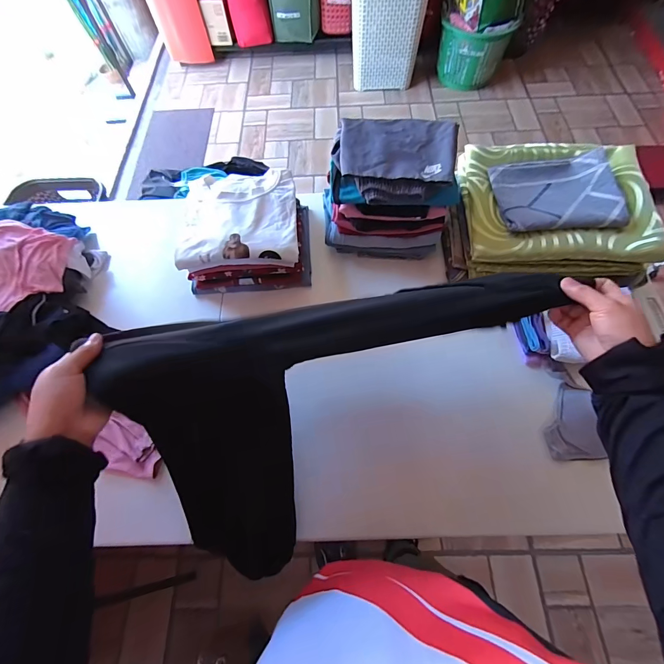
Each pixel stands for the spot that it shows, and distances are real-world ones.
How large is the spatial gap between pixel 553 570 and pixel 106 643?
1.400m

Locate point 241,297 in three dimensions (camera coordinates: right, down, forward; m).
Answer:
(-0.196, -0.076, 0.720)

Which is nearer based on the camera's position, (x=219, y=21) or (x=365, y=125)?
(x=365, y=125)

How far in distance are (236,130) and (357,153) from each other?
6.014 ft

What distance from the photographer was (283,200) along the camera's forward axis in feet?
2.195

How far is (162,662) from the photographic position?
1.037m

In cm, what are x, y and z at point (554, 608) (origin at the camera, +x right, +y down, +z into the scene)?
(70.0, 87.0, 104.3)

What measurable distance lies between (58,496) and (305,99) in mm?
2487

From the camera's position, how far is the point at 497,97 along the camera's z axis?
2.100m

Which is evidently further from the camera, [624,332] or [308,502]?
[308,502]

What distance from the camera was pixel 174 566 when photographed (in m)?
1.134

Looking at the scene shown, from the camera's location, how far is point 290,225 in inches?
25.63

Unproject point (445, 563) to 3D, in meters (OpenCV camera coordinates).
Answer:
(0.371, 0.759, 1.084)

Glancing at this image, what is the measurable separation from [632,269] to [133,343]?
2.737 feet

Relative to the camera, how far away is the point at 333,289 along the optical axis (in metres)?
0.734

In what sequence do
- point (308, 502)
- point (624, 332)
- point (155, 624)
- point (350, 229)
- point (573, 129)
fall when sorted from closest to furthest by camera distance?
point (624, 332), point (350, 229), point (308, 502), point (155, 624), point (573, 129)

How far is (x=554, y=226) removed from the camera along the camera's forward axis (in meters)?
0.595

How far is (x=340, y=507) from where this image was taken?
0.816 m

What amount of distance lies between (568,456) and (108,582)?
1.242m

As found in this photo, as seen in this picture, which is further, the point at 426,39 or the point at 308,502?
the point at 426,39

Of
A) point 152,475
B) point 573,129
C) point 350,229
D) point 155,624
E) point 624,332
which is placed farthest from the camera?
point 573,129

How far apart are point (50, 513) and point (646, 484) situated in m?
0.524

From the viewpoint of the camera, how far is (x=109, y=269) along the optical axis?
2.677 feet
